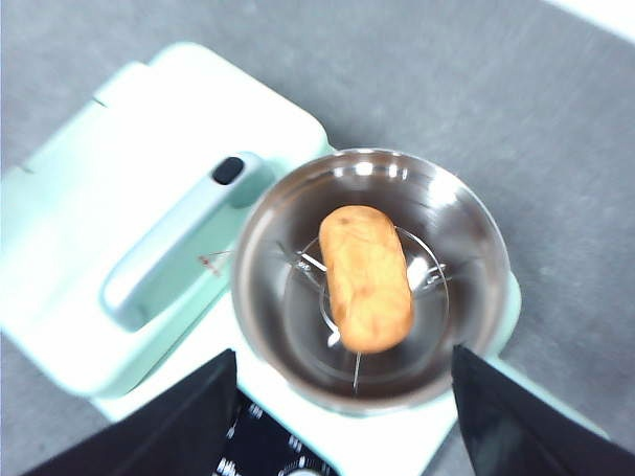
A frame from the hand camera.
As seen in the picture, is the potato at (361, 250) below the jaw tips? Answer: No.
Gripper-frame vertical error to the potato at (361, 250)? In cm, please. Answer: 2.5 cm down.
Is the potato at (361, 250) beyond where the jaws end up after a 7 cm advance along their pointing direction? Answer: Yes.
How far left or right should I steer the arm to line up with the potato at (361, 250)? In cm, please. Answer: 1.0 cm to the right.
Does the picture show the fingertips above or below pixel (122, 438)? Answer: Above.
